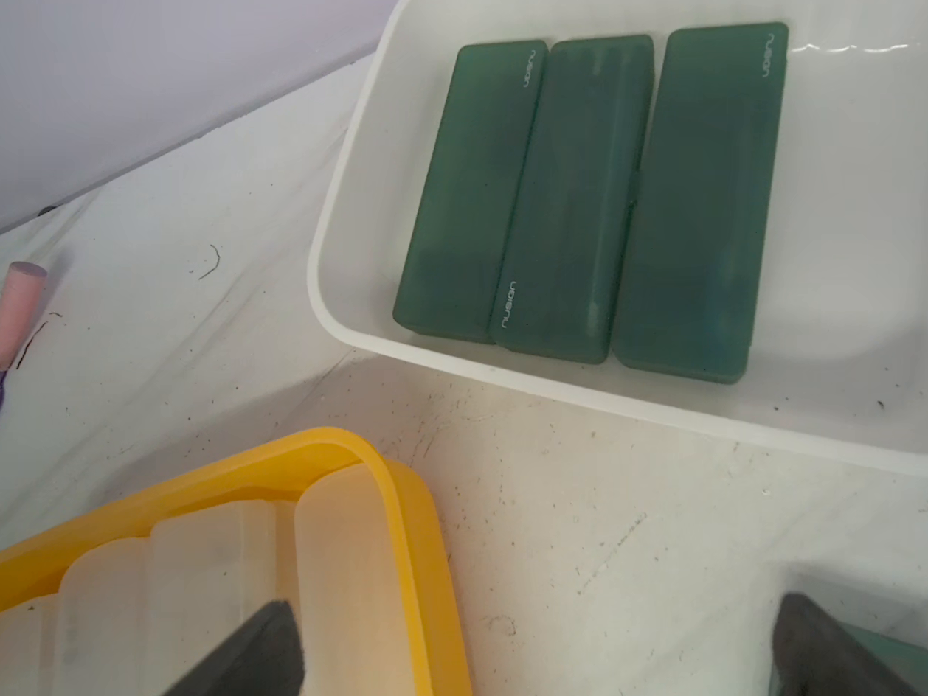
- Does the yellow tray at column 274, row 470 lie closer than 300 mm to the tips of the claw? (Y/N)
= Y
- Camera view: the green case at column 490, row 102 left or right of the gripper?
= left
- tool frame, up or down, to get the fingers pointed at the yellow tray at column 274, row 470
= down
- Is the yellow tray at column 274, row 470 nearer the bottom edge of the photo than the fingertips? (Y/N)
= N
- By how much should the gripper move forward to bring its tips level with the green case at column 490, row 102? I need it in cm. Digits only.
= 30.4
